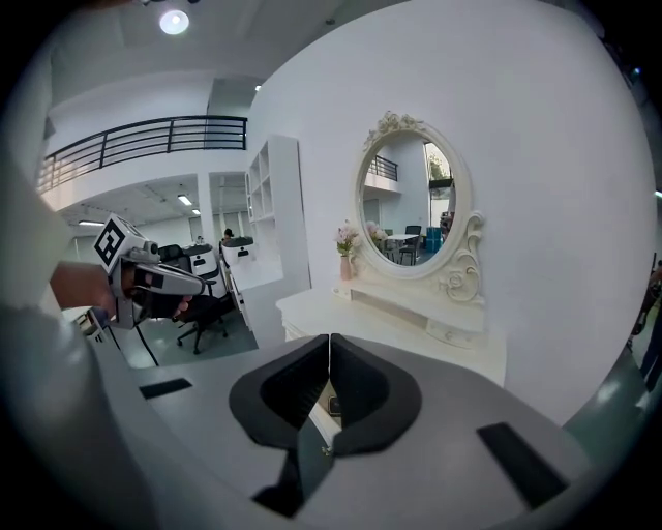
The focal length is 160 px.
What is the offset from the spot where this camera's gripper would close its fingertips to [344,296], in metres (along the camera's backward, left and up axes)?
(-0.707, -0.075, -0.133)

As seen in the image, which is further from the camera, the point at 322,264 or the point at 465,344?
the point at 322,264

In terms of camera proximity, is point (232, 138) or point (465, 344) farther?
point (232, 138)

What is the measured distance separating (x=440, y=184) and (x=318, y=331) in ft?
2.36

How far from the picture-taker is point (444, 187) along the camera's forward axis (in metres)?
0.47

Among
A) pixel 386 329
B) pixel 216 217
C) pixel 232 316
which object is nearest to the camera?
pixel 386 329

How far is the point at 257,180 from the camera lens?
1556mm

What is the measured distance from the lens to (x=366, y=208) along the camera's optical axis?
2.533 feet

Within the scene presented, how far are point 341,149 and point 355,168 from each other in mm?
198

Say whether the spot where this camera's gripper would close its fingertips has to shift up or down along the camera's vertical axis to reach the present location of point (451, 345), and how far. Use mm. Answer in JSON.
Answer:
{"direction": "down", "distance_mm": 226}

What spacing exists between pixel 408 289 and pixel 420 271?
0.10m

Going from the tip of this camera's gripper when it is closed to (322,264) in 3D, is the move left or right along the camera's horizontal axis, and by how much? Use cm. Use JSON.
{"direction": "left", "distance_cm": 6.8}

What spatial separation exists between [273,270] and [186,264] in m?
1.28

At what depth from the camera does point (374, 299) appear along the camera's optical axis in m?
0.78

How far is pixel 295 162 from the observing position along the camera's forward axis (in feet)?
3.74

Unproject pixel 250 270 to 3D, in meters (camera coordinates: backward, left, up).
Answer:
(-1.523, 0.841, -0.098)

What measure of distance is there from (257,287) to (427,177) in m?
1.23

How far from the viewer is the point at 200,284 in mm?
194

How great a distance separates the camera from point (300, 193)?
1.22m

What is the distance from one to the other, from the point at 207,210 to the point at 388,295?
3153 mm

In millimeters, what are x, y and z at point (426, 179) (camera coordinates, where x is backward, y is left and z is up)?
(-515, -365, 316)

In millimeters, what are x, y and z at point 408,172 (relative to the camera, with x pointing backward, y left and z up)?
(-567, -315, 369)

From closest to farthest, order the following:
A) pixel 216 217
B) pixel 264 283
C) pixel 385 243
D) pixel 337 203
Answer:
pixel 385 243, pixel 337 203, pixel 264 283, pixel 216 217

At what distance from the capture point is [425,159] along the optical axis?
0.49 metres

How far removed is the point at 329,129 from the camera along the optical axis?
0.82m

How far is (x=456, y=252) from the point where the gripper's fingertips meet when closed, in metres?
0.57

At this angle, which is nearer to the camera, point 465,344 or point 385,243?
point 465,344
